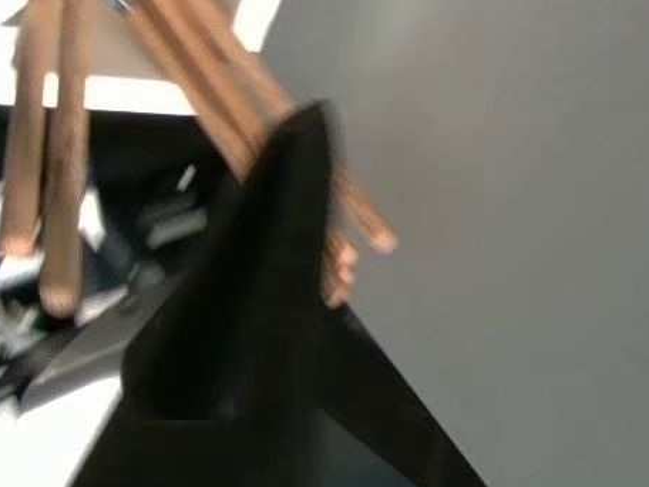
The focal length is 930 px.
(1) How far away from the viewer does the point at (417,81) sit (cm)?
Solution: It's 26.2 cm away.
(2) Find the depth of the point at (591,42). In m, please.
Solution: About 0.214 m from the camera.
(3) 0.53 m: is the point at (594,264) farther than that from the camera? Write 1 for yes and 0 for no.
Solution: 0
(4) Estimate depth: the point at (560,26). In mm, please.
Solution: Roughly 221 mm.
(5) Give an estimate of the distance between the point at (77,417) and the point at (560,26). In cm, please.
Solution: Straight line: 35.6 cm.
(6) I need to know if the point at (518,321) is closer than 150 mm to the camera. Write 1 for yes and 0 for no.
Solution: 0
